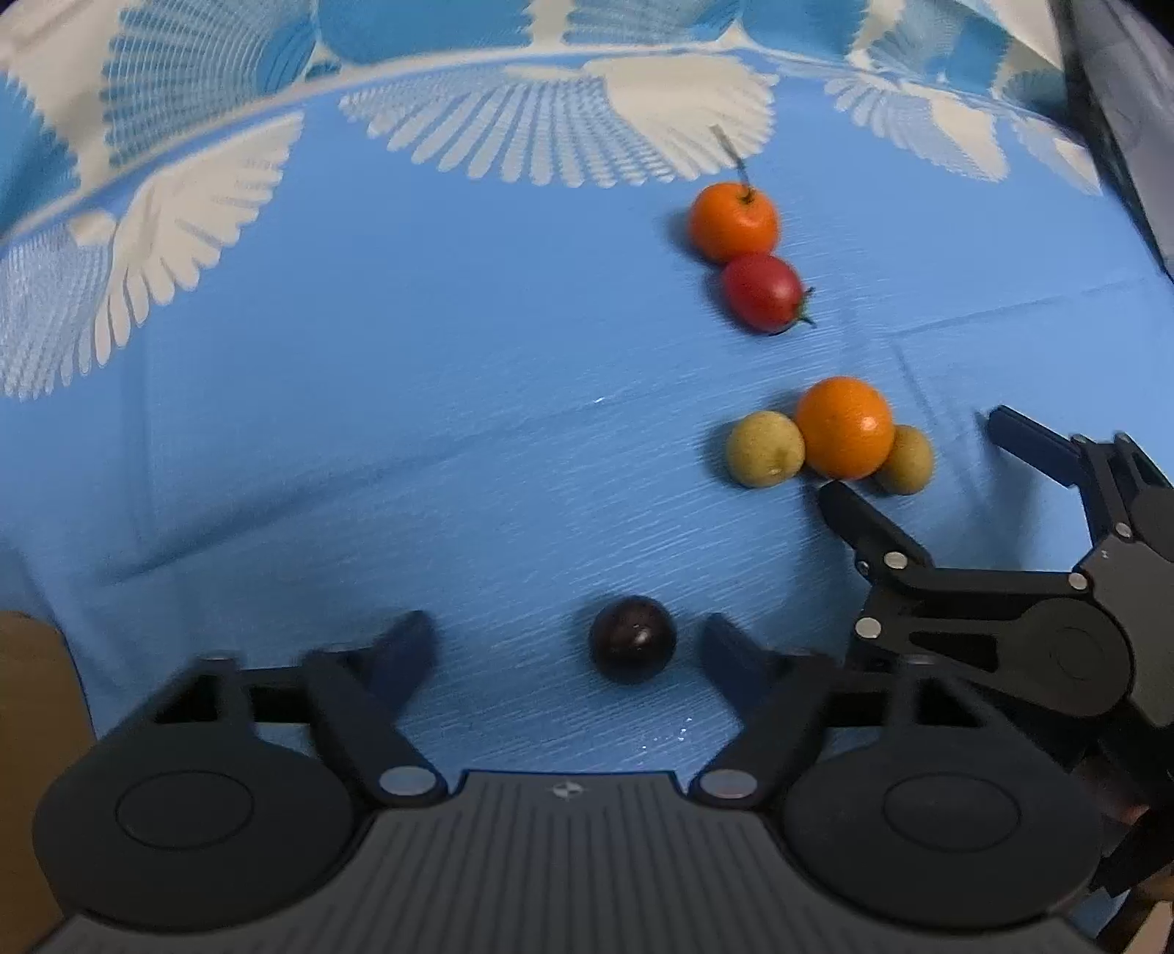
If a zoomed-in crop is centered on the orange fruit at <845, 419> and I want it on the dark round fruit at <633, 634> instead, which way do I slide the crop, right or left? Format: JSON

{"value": "left"}

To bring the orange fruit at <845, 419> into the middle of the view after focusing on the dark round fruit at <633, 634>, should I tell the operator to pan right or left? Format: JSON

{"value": "right"}

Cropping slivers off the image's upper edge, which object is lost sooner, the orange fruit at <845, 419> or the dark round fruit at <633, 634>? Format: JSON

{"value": "the orange fruit"}

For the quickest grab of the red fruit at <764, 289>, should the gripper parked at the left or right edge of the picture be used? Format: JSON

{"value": "right"}

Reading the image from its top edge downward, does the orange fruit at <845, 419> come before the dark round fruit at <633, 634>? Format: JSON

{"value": "yes"}

